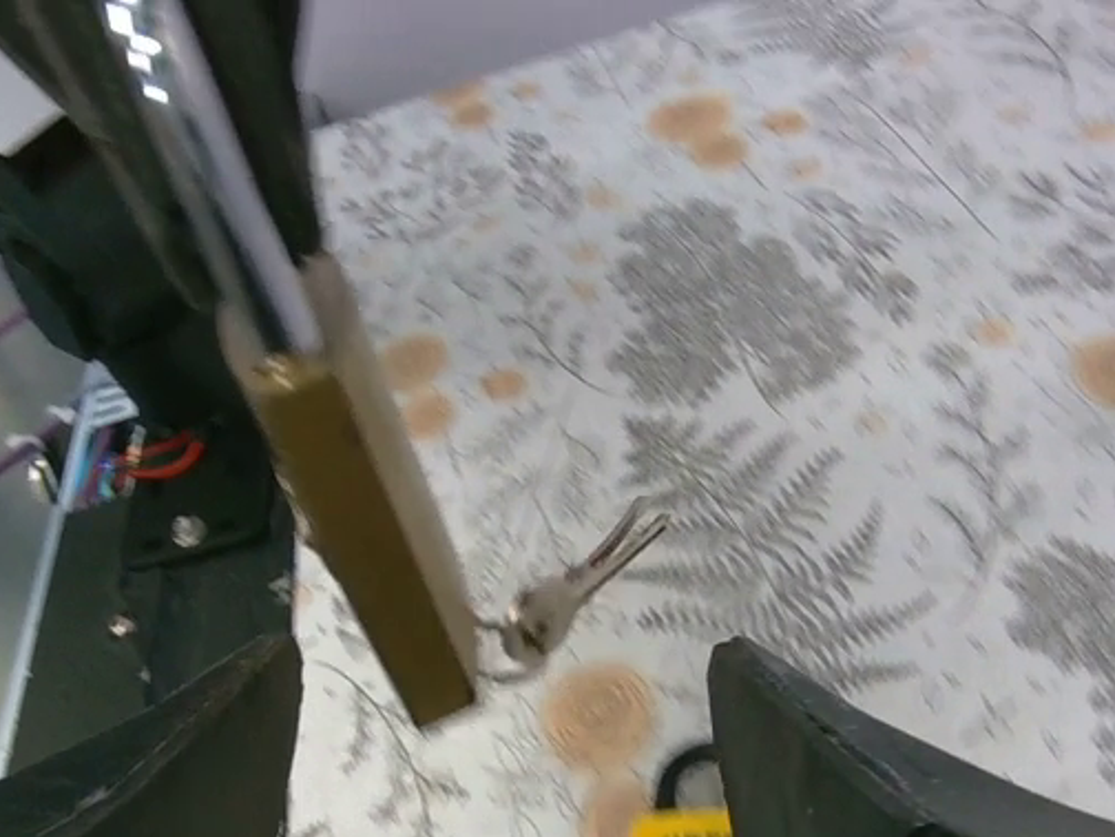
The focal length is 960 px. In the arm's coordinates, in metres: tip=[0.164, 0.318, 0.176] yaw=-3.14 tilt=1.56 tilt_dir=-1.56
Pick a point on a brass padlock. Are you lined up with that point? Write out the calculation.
Brass padlock: pixel (359, 499)
Going straight down, the gripper lands at: (503, 660)
Gap right in the image ≈ -0.004 m
Gap up in the image ≈ -0.007 m (measured in the arm's xy plane; from this camera angle, the point appears above the landing spot)
Image right, in the arm's axes = (cos(yaw), sin(yaw)) = (cos(-3.14), sin(-3.14)) = (-1.000, -0.002)
Image up, in the arm's axes = (-sin(yaw), cos(yaw)) = (0.002, -1.000)
Move = gap right * image right + gap up * image up = -0.004 * (-1.000, -0.002) + (-0.007) * (0.002, -1.000) = (0.004, 0.007) m
New position = tip + move = (0.164, 0.318) + (0.004, 0.007) = (0.168, 0.325) m
Distance to move = sqrt(0.004^2 + 0.007^2) = 0.008 m
Lined up (within 0.02 m)? 0.008 < 0.02, so yes
